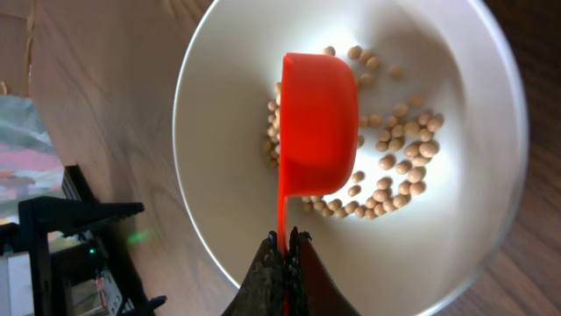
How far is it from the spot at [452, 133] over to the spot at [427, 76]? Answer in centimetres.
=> 3.1
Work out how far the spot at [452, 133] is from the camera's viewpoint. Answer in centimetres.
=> 13.5
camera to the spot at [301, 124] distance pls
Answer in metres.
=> 0.096
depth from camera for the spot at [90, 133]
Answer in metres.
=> 0.516
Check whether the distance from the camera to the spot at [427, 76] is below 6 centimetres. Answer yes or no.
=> No
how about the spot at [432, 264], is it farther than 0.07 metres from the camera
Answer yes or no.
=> Yes
